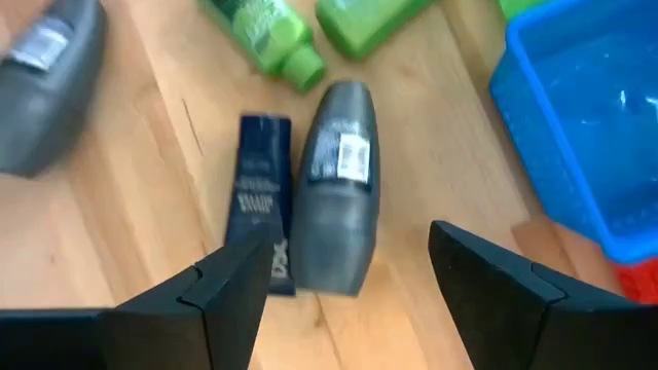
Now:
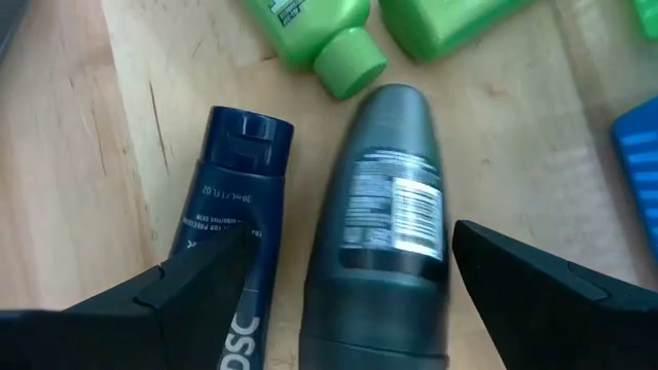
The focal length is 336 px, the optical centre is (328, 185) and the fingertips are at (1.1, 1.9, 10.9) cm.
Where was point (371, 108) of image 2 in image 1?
[331, 98]
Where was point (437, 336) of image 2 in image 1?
[368, 222]
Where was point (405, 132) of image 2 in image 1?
[353, 110]
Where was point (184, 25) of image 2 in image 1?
[198, 58]
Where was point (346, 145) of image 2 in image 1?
[315, 122]
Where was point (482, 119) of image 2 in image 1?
[401, 92]
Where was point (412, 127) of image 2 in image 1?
[358, 107]
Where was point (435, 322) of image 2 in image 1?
[367, 213]
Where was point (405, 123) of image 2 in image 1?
[353, 105]
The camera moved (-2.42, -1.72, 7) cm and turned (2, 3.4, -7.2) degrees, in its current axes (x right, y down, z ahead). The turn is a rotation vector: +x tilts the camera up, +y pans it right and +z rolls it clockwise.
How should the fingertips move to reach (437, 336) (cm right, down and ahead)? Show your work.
Same point in image 1: (368, 222)
Lens distortion: small
Corrected for the turn = (368, 222) rotated by (-2, -3.4, 7.2) degrees = (342, 237)
Parallax in y = 237 - 336 = -99 px
Pixels from centre = 237 - 185 = 52 px
Depth = (focal length * move down - pixels from centre * move ahead) / parallax = (336 * (-1.72) - 52 * 7) / (-99) = (-577.92 - 364) / (-99) = -941.92 / (-99) = 9.5 cm
Right of the camera = (x - centre x) * depth / focal length = (437 - 328) * 9.5 / 336 = 3.1 cm
Down from the camera = (y - centre y) * depth / focal length = (336 - 185) * 9.5 / 336 = 4.3 cm
From the fingertips = (right, down, depth) - fingertips = (3.1, 4.3, 9.5) - (1.1, 1.9, 10.9) = (2.0, 2.4, -1.4) cm
Between the fingers? no
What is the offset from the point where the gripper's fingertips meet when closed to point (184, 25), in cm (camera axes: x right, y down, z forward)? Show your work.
Same point in image 1: (198, 58)
Lens distortion: small
Corrected for the turn = (198, 58) rotated by (-2, -3.4, 7.2) degrees = (193, 52)
Parallax in y = 52 - 25 = 27 px
Pixels from centre = 52 - 185 = -133 px
Depth = (focal length * move down - pixels from centre * move ahead) / parallax = (336 * (-1.72) - (-133) * 7) / 27 = (-577.92 - (-931)) / 27 = 353.08 / 27 = 13.1 cm
Right of the camera = (x - centre x) * depth / focal length = (184 - 328) * 13.1 / 336 = -5.6 cm
Down from the camera = (y - centre y) * depth / focal length = (25 - 185) * 13.1 / 336 = -6.2 cm
From the fingertips = (right, down, depth) - fingertips = (-5.6, -6.2, 13.1) - (1.1, 1.9, 10.9) = (-6.7, -8.1, 2.2) cm
Between the fingers? no
